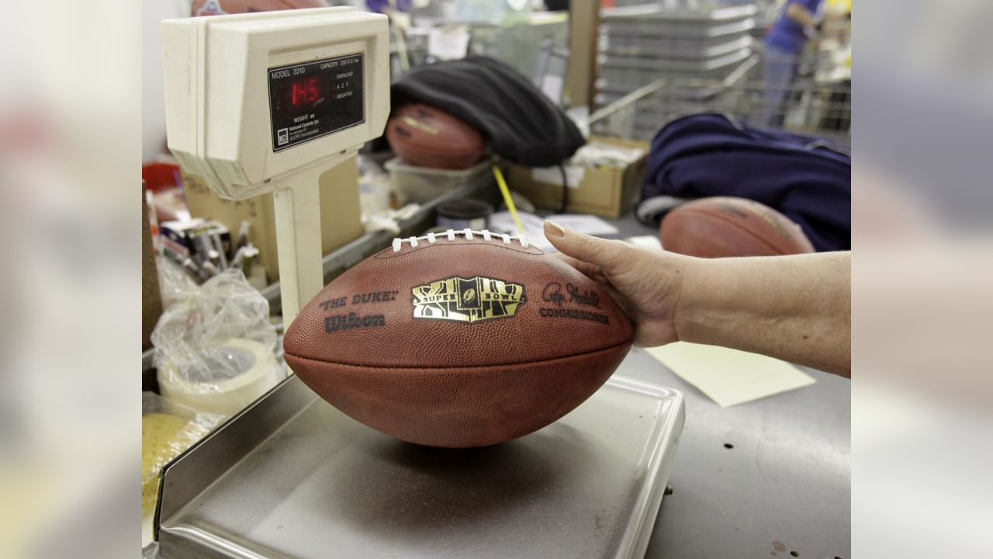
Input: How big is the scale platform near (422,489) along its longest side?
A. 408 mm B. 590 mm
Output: A
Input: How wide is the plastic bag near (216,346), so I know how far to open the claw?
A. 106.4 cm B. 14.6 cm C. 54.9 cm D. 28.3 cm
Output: B
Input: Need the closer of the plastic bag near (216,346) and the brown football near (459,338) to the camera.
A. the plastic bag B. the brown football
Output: B
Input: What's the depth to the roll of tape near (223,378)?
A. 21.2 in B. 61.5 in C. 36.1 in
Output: C
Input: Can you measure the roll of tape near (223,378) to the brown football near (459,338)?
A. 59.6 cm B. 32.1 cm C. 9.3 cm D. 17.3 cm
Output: B
